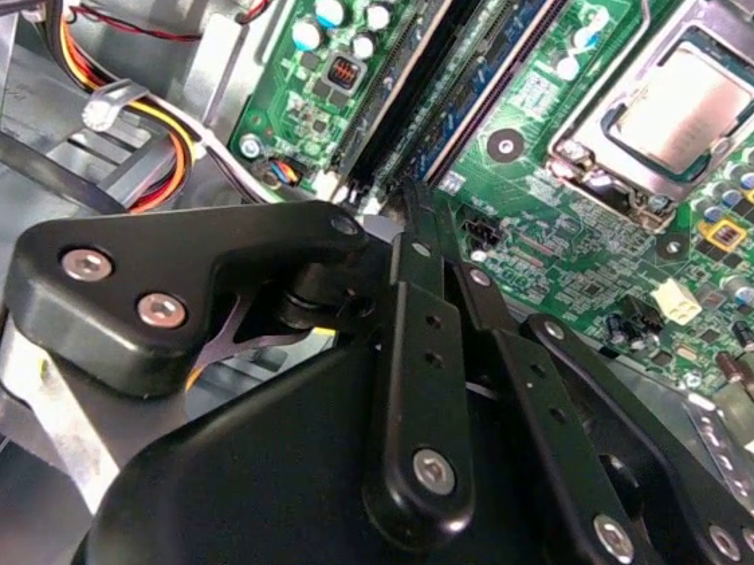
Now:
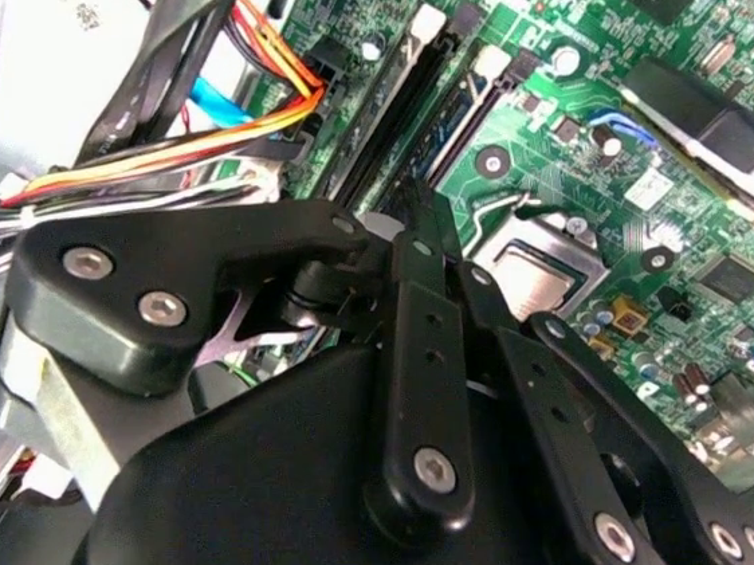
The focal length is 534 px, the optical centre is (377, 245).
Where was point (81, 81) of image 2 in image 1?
out of view
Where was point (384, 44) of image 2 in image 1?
out of view
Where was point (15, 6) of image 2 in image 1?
out of view
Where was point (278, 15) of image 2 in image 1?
out of view
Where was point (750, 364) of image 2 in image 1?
out of view
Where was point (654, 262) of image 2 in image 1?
out of view
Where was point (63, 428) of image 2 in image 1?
on the gripper
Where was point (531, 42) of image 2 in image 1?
out of view
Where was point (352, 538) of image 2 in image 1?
on the gripper
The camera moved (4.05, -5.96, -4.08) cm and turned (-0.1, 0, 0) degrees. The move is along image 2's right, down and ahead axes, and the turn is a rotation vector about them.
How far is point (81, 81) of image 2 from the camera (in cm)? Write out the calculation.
Same point in image 1: out of view, so can't triangulate
Depth by eye ~ 19.0 cm
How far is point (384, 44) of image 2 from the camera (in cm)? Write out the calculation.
Same point in image 1: out of view, so can't triangulate
Depth by eye ~ 16.0 cm
